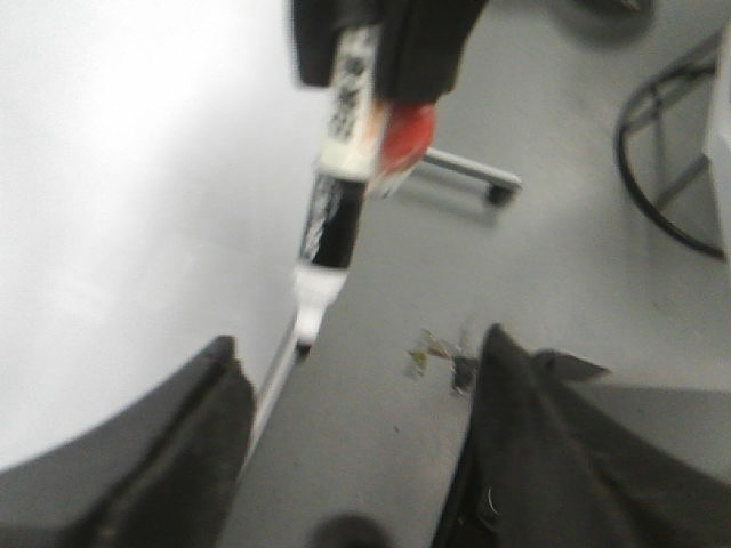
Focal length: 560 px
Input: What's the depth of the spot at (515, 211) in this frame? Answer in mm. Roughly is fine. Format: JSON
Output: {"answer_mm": 1265}
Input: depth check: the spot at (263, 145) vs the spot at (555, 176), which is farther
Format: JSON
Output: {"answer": "spot at (555, 176)"}
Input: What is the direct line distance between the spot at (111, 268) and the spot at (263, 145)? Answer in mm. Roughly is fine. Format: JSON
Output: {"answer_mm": 130}
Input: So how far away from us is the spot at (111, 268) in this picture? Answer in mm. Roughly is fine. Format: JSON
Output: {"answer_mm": 315}
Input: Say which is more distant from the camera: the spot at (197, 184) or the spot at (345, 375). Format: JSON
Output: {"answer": "spot at (345, 375)"}
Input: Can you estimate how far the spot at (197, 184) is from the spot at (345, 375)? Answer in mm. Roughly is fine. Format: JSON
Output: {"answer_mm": 790}
